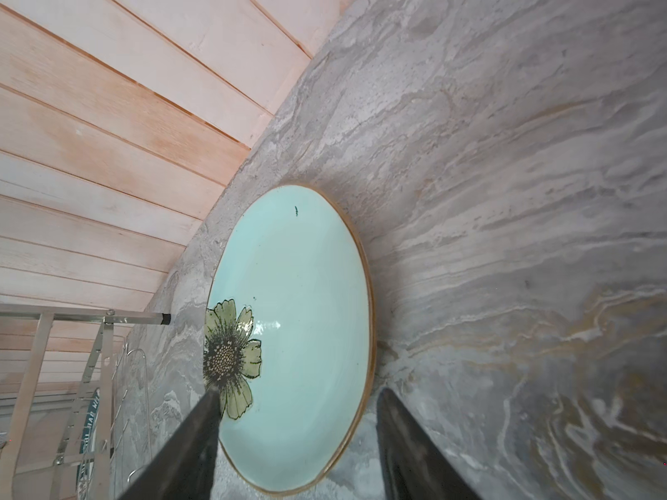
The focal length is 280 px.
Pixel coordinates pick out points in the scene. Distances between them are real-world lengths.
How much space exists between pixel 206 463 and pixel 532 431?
120 mm

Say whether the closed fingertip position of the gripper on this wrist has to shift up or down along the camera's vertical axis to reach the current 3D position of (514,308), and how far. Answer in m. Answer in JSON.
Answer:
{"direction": "up", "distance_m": 0.026}

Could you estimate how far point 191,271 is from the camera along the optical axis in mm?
396

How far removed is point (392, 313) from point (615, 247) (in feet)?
0.304

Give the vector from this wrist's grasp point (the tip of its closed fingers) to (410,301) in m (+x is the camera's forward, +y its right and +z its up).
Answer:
(0.066, 0.052, 0.023)

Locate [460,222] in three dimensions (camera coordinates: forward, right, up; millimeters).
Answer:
(151, 63, 13)

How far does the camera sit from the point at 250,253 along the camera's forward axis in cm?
26.4

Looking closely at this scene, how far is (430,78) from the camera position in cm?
18.1

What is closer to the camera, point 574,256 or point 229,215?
point 574,256

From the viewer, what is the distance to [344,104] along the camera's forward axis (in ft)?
0.763

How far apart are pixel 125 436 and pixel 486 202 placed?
645 millimetres

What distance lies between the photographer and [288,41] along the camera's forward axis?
26.2cm

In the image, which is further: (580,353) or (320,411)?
(320,411)

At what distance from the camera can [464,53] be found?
0.554 feet

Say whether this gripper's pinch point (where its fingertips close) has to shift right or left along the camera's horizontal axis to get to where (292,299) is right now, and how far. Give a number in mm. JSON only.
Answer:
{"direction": "left", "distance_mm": 23}

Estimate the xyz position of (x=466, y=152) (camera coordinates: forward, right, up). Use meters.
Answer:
(0.157, 0.069, 0.048)

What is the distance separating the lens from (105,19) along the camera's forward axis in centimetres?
21.0

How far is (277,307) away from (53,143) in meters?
0.300

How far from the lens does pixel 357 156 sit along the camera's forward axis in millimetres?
210

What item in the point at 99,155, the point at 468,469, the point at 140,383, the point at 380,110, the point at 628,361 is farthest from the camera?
the point at 140,383

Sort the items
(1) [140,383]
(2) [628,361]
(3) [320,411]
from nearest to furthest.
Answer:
(2) [628,361]
(3) [320,411]
(1) [140,383]

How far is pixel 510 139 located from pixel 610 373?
0.096 metres

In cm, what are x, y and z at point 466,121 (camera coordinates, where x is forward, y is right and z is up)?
(16.0, 7.0, 6.5)

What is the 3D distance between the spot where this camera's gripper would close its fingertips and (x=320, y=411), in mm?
100

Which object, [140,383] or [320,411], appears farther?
[140,383]

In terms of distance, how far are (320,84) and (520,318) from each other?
0.769 ft

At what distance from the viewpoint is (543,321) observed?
12.3 centimetres
